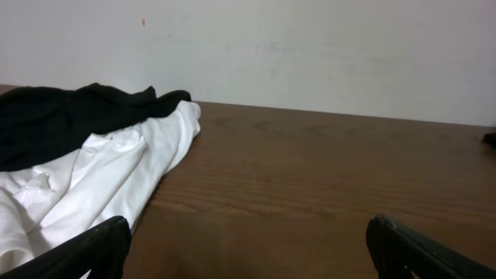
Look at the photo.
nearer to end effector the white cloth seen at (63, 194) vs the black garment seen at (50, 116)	The white cloth.
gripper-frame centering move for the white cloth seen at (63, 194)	Left 20.6 cm / down 10.4 cm.
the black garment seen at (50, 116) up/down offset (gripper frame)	Down 6.5 cm.
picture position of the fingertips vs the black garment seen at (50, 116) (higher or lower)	Lower.
